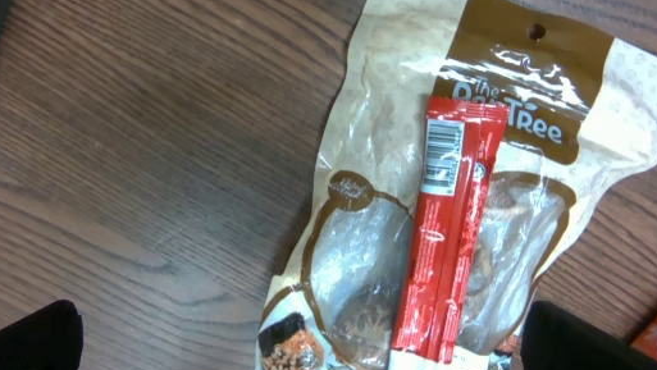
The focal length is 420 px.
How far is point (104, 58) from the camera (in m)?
0.213
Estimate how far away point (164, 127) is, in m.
0.221
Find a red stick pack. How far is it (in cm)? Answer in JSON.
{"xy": [466, 124], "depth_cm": 17.7}
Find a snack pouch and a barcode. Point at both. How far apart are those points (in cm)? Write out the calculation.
Snack pouch: at (450, 42), depth ≈ 18.6 cm
Barcode: at (443, 136), depth ≈ 17.8 cm
Offset across the image ≈ 4.3 cm
Depth offset = 18.6 - 17.8 = 0.8 cm
Straight-line distance = sqrt(offset across the image^2 + depth offset^2) = sqrt(4.3^2 + 0.8^2) = 4.4 cm
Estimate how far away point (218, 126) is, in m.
0.219
